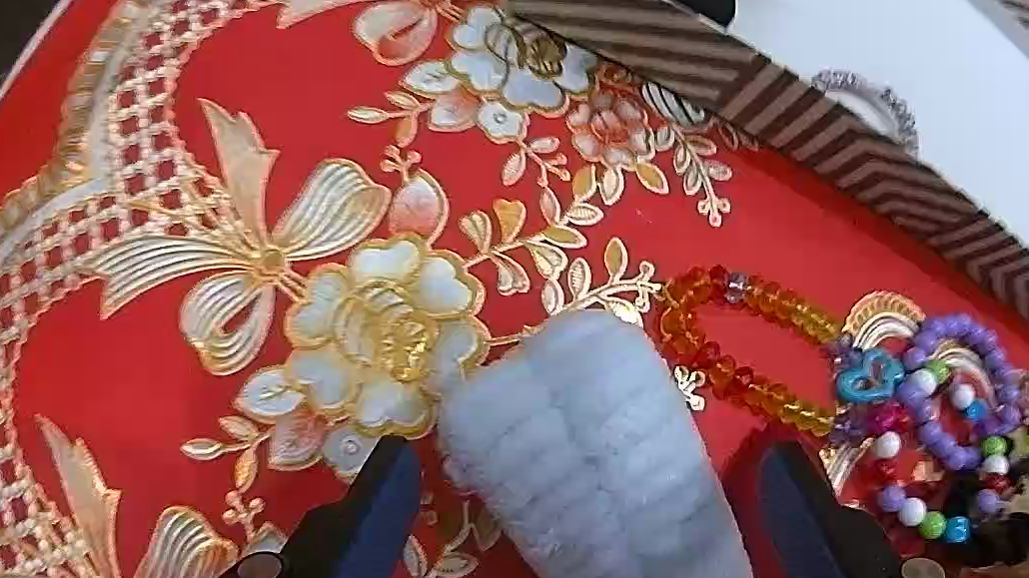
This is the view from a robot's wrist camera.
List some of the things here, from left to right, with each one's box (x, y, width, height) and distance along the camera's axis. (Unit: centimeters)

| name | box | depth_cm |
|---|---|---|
| orange bead bracelet | [657, 266, 185, 173] | 17.4 |
| silver bracelet | [810, 70, 109, 87] | 23.0 |

